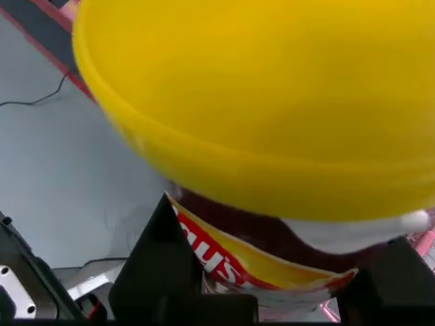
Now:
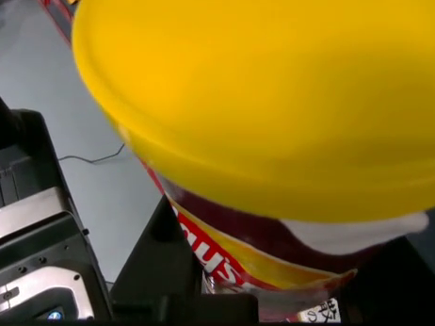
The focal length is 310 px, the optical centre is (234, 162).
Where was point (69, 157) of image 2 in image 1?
[3, 104]
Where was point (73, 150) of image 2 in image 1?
[7, 96]
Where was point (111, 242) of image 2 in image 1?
[70, 173]
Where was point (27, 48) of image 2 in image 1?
out of view
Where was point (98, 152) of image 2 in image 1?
[35, 93]
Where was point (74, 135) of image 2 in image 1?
[4, 80]
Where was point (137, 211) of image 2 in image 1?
[90, 141]
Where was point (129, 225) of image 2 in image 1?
[85, 155]
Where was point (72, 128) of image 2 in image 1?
[0, 74]
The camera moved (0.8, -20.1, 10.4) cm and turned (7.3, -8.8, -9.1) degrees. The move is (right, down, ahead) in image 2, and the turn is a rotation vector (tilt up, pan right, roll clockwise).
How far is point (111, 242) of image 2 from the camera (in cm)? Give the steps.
Same point in image 1: (70, 173)
Lens distortion: small
With the camera's turn undone = (70, 173) rotated by (-7.3, 8.8, 9.1) degrees = (123, 190)
Shift in y = 190 − 242 = -52 px
Pixels from centre = 190 − 162 = 28 px
Depth = (focal length × move down − pixels from centre × move ahead) ÷ shift = (310 × (-20.1) − 28 × 10.4) ÷ (-52) = (-6231 − 291.2) ÷ (-52) = -6522.2 ÷ (-52) = 125.4 cm
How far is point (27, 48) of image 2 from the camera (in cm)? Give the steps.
Same point in image 1: out of view, so can't triangulate
Depth ≈ 196.6 cm
